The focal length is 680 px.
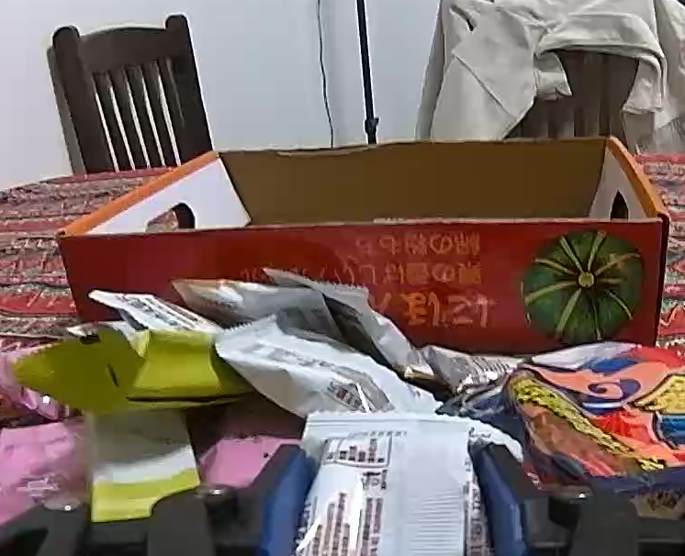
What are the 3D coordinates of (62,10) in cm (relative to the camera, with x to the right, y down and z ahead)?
(-47.0, -44.4, 101.0)

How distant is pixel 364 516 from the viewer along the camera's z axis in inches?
4.46

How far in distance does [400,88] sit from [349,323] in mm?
1772

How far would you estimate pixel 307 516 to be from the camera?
0.373 ft

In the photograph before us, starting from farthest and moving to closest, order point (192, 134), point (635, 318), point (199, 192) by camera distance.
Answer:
point (192, 134)
point (199, 192)
point (635, 318)

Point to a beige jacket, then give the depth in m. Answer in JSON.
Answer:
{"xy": [589, 18], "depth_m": 1.150}

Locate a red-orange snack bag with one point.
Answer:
(650, 418)

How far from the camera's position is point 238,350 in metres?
0.258

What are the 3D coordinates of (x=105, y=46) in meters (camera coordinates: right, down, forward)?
(-0.411, -0.397, 1.078)

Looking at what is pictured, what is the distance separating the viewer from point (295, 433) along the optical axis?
0.816 ft

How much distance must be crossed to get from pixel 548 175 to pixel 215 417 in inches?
14.13

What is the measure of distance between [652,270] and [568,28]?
3.366 feet

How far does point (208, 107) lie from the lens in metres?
1.449

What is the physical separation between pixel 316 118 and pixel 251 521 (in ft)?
6.285

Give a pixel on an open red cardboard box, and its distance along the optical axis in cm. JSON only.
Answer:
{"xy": [393, 272], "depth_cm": 33.4}

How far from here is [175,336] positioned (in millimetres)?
227

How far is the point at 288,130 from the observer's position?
5.904 feet

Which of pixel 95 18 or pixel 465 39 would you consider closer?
pixel 95 18

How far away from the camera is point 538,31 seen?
1.188 meters
